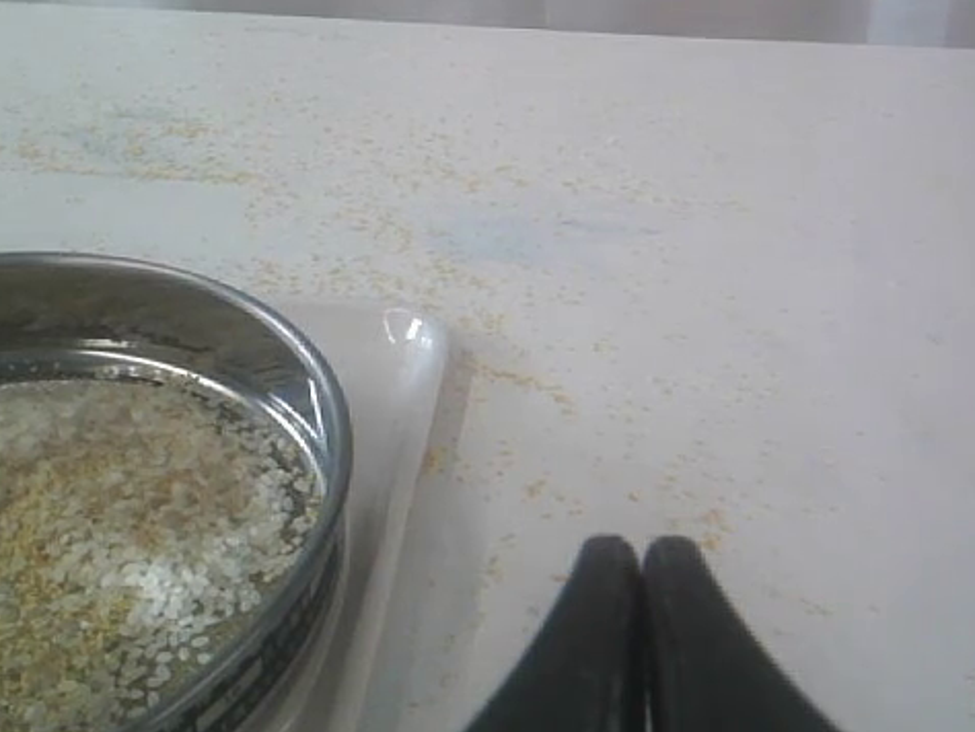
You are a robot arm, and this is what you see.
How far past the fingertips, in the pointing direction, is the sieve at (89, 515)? The sieve at (89, 515): 7.0 inches.
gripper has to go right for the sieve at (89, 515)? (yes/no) No.
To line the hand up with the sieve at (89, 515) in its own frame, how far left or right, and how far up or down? Go 6.4 inches to the left and 3.3 inches down.
